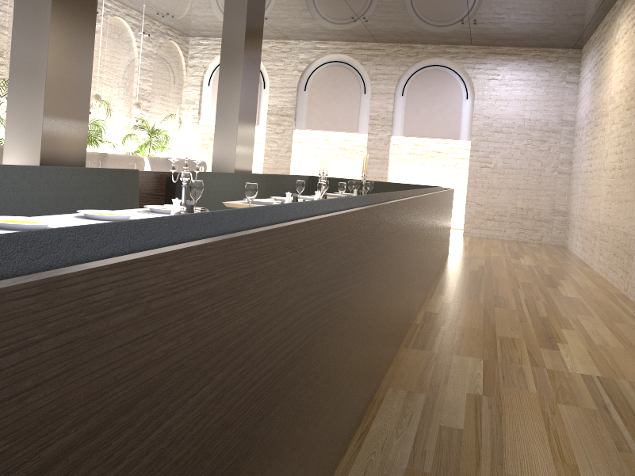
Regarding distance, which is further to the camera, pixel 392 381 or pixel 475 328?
pixel 475 328

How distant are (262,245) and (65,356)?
73 centimetres

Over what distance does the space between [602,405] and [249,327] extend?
2945 millimetres

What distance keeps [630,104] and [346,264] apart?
7.19 metres

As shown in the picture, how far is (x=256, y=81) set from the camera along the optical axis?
9.32 metres

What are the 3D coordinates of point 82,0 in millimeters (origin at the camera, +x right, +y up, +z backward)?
(-1802, 1817, -5193)

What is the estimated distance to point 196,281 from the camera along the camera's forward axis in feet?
3.84

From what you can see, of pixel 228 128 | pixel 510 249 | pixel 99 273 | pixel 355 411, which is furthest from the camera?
pixel 510 249

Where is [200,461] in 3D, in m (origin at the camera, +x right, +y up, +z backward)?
(-0.21, -0.40, -1.28)

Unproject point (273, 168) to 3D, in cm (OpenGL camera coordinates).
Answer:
(-96, 153, -1530)

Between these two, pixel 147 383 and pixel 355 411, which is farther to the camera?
pixel 355 411

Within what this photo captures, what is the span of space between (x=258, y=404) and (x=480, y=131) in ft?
43.7

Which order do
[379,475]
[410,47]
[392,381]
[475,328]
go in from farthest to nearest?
[410,47] > [475,328] > [392,381] > [379,475]

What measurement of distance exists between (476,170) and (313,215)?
1237 centimetres

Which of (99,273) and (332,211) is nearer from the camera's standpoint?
(99,273)

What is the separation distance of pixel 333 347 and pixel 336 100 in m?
13.0

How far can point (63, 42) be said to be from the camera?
5.03m

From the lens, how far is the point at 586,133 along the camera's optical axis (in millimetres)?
12153

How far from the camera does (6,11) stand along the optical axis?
9.46 meters

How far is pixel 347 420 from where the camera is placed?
287 cm

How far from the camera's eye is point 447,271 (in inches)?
342

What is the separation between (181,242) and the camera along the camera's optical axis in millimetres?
1378

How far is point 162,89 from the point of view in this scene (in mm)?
14376
